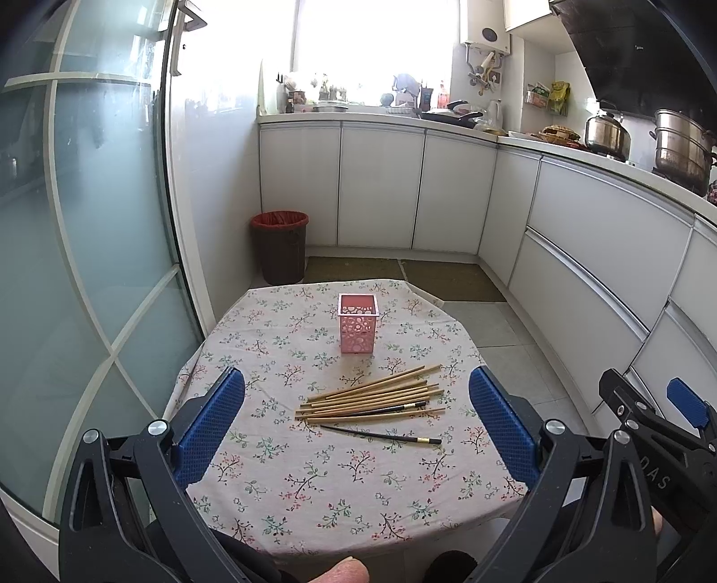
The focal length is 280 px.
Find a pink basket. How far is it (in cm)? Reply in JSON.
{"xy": [362, 318], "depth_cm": 51.3}
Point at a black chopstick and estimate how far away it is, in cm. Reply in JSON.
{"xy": [367, 434], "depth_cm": 40.0}
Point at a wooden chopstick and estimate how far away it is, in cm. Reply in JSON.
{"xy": [439, 410], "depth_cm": 44.5}
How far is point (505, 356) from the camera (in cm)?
92.1
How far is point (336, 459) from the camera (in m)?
0.362
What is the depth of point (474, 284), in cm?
136.4
